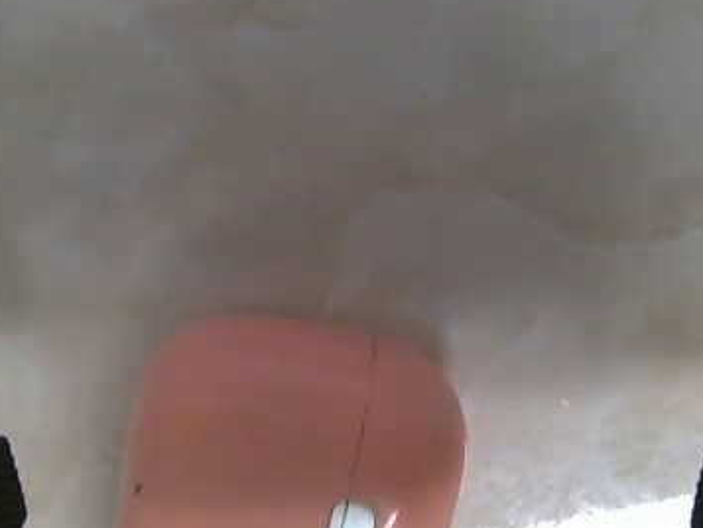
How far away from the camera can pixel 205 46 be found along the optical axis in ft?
0.339

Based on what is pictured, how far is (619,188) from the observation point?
10.6cm

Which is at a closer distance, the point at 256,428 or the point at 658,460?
the point at 256,428

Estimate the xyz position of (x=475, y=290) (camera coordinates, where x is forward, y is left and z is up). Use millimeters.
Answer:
(111, -18, -4)

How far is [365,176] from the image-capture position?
107 mm

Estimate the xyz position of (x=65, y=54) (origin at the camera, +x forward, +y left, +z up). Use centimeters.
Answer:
(10.4, 3.9, 2.9)

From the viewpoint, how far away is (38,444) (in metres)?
0.121

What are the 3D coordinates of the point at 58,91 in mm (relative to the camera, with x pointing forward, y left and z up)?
(106, 41, 24)

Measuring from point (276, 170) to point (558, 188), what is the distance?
0.128ft

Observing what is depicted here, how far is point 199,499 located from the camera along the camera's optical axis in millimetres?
98

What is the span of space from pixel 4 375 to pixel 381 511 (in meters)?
0.061

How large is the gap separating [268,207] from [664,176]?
5.5cm

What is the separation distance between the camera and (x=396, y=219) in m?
0.109

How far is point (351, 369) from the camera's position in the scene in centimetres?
9.7

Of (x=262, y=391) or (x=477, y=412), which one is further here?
(x=477, y=412)

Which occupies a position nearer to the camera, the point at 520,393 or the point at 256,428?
the point at 256,428

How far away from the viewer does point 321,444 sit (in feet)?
0.312

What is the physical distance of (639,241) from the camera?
0.108 meters

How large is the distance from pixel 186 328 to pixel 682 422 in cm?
7.3
